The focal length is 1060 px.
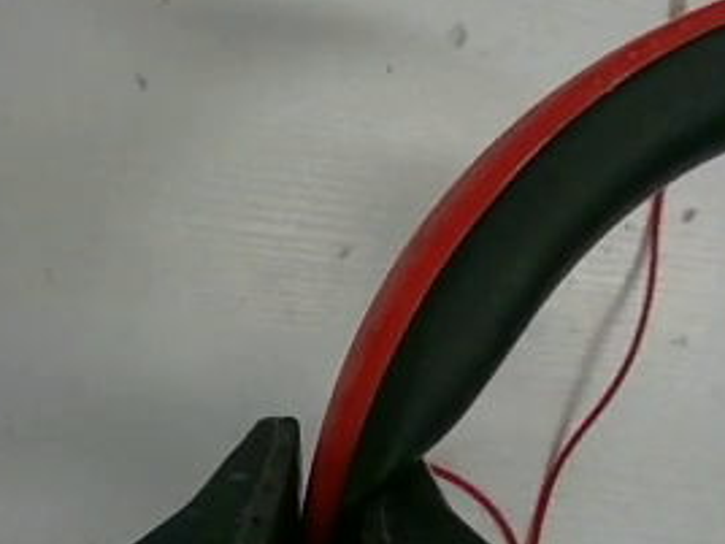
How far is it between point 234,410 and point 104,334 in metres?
0.050

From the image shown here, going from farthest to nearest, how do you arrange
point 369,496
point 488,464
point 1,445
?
point 488,464
point 1,445
point 369,496

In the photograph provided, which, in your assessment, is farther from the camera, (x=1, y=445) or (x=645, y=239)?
(x=645, y=239)

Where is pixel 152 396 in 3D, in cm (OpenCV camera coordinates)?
(-7.0, 4.1, 35.0)

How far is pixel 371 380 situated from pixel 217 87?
24.5 cm

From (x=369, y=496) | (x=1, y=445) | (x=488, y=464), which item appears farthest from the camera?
(x=488, y=464)

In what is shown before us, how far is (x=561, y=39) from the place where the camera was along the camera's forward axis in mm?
368

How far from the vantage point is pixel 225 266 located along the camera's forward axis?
13.82 inches

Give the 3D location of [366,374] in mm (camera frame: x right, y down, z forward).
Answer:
(0, 11, 116)

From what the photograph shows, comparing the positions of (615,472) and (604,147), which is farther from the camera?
(615,472)

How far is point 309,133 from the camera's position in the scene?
353 mm

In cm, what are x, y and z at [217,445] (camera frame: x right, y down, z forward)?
(-4.9, 5.8, 35.6)

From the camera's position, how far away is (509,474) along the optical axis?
0.379 meters

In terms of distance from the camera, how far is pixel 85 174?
1.111ft

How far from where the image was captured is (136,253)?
34.4 cm

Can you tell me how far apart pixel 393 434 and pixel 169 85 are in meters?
0.247

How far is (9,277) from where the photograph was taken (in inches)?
13.26

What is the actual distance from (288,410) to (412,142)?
10.0 cm

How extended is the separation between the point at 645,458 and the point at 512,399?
59mm

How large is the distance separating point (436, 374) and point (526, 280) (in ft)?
0.049

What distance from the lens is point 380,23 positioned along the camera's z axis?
0.354 metres

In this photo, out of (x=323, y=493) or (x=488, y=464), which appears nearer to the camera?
(x=323, y=493)

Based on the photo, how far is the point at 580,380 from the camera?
0.381m
